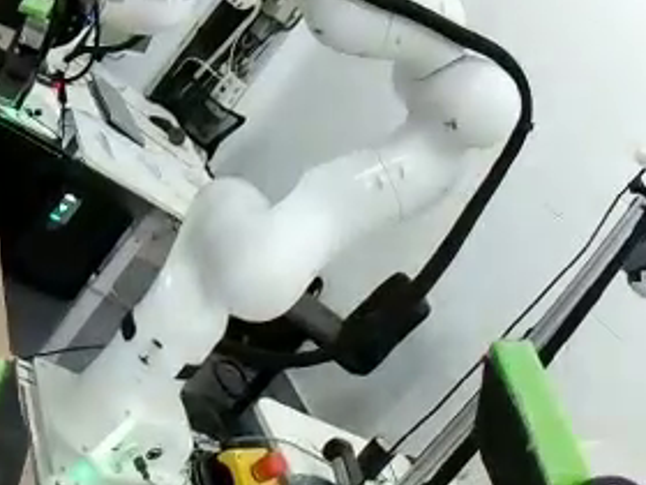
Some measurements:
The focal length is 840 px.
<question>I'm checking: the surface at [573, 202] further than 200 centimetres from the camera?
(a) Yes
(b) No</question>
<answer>(a)</answer>
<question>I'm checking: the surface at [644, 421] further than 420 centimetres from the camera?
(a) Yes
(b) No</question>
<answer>(b)</answer>
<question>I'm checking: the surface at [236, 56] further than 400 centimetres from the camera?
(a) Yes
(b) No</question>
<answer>(a)</answer>
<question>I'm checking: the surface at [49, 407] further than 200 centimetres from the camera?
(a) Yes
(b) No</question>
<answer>(b)</answer>
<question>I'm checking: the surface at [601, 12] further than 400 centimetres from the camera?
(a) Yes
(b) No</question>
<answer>(b)</answer>
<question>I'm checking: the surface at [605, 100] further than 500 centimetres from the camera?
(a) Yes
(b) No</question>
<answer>(b)</answer>
